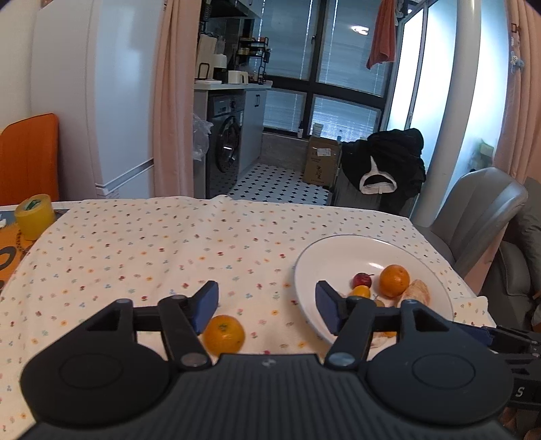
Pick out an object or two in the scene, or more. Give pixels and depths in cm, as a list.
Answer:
- flowered tablecloth [142,247]: 32.4 cm
- white plate [338,250]: 32.0 cm
- small orange [224,334]: 20.3 cm

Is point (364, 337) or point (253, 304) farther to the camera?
point (253, 304)

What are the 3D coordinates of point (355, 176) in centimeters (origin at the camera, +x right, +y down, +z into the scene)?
(40.9, -23.2, 111.3)

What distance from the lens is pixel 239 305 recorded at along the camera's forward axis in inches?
10.45

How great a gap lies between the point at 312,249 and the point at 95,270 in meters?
0.286

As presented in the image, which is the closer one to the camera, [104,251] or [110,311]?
[110,311]

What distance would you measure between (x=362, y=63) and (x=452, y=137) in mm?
1729

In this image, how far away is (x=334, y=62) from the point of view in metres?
2.175

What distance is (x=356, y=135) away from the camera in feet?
8.357

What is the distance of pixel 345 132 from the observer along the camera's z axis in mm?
2574

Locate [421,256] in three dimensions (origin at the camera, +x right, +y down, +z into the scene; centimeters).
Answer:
(27.1, 5.3, 38.5)

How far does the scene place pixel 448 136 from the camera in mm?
939

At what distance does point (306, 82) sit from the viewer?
2.368m

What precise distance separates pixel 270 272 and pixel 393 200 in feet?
3.275

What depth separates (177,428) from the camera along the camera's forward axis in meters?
0.035

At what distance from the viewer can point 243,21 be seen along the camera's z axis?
2107mm

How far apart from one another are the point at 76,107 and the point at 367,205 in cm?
133.3

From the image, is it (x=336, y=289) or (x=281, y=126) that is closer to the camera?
(x=336, y=289)
